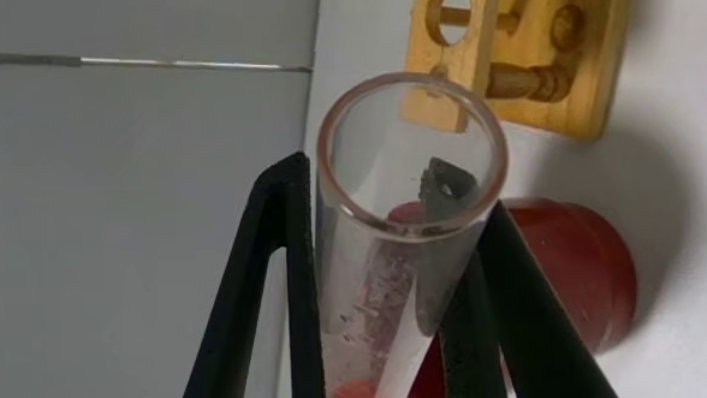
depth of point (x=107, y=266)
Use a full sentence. The distance from the camera to point (x=107, y=266) is 44.9 centimeters.
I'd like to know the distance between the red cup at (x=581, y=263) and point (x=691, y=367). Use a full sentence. The distance from the red cup at (x=581, y=263) to point (x=691, y=367) is 6.2 centimeters.
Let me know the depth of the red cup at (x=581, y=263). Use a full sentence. The camera is separated from the red cup at (x=581, y=263) by 30.5 centimeters.
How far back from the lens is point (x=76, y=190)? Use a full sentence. Point (x=76, y=190) has a depth from the camera of 42.5 centimeters.
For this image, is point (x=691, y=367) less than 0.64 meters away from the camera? yep
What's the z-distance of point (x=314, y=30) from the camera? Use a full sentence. Measured from the camera, point (x=314, y=30) is 49.2 centimeters away.
